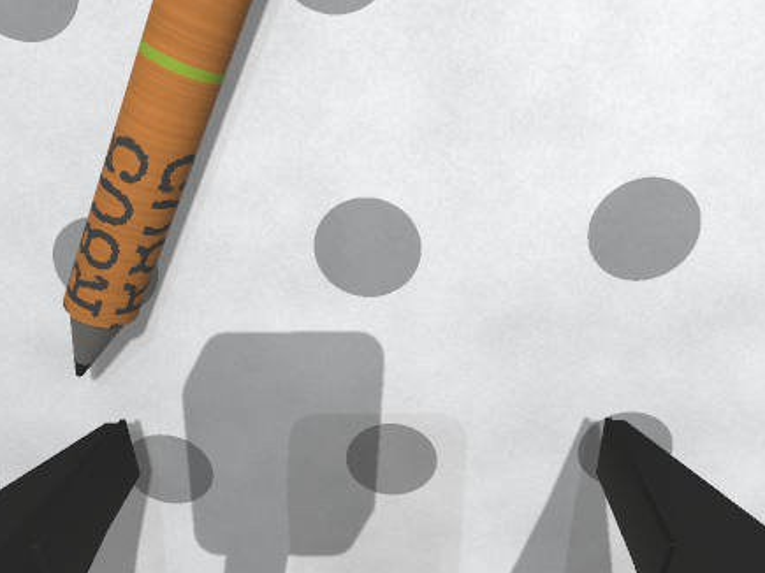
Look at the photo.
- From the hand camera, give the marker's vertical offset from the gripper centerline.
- Up: 7.2 cm.
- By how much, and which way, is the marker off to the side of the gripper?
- Left: 3.0 cm.
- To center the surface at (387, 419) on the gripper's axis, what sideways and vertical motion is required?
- Right: 0.5 cm, up: 0.1 cm.
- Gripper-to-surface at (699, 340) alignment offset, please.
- Right: 7.1 cm, up: 2.3 cm.
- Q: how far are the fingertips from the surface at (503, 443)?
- 3.3 cm.
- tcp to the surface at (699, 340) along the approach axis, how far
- 0.7 cm.
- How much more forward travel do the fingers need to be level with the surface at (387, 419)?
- 0.8 cm.
